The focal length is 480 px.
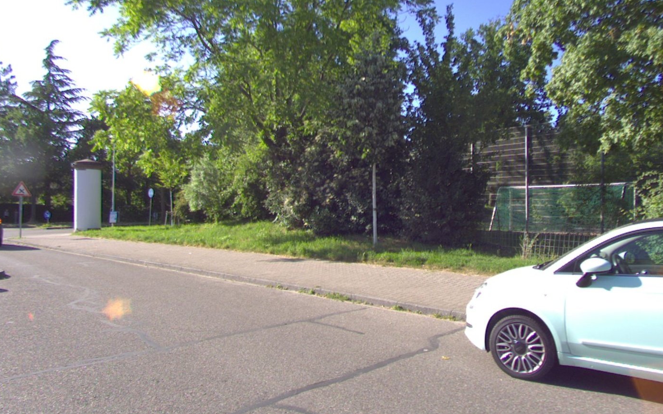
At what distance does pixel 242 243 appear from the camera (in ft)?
58.0

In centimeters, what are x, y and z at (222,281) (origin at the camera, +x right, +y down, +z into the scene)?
(-247, 165, 1100)

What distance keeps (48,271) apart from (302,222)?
758 cm

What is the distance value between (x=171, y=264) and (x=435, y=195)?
757 centimetres

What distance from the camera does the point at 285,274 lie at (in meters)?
10.9

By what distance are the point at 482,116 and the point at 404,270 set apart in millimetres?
5063

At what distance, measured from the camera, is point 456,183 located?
1308cm

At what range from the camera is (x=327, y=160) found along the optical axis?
15640 millimetres

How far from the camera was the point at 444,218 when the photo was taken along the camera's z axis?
13177mm

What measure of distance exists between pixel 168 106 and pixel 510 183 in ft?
41.4

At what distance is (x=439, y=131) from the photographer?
13560mm

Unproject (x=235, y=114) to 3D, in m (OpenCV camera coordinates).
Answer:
(-3.18, -3.02, 16.05)

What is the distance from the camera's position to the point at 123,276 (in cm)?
1172

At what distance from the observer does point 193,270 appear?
1222cm

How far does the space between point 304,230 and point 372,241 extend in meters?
3.88

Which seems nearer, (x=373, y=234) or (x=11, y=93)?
(x=373, y=234)

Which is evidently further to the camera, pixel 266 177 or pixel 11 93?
pixel 11 93

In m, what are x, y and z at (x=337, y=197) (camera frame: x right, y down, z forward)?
(0.25, -0.31, 16.07)

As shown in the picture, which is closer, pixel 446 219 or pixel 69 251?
pixel 446 219

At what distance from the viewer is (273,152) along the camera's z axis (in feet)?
58.1

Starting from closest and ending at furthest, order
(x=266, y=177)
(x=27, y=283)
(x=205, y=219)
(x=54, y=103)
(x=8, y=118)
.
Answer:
(x=27, y=283)
(x=266, y=177)
(x=205, y=219)
(x=8, y=118)
(x=54, y=103)

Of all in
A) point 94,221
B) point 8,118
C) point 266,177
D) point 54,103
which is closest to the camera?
point 266,177

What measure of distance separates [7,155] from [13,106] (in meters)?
17.1
